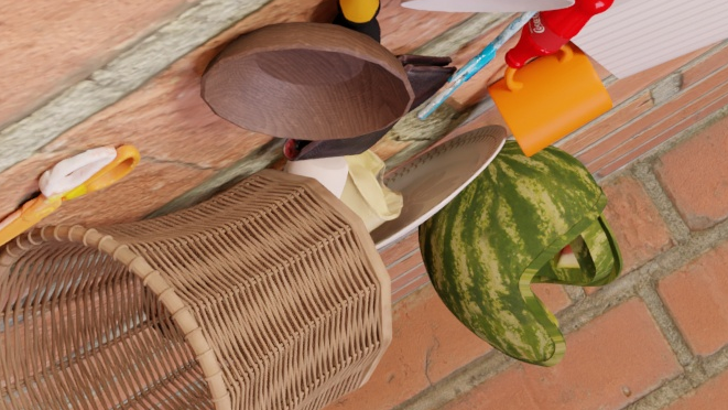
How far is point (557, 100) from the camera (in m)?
0.92
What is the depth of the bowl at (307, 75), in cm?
56.6
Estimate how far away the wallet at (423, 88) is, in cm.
76.7
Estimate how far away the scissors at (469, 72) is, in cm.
79.6
